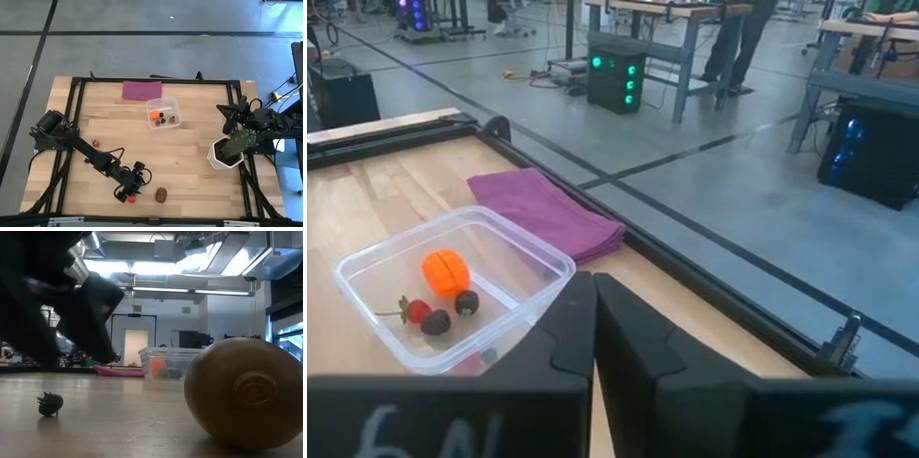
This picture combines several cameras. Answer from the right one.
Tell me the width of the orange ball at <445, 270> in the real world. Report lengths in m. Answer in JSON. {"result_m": 0.042}
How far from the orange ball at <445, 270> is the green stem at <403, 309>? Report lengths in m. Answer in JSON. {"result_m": 0.054}
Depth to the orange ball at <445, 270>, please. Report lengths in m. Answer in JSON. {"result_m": 0.409}
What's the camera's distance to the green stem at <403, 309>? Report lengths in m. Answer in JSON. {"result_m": 0.397}
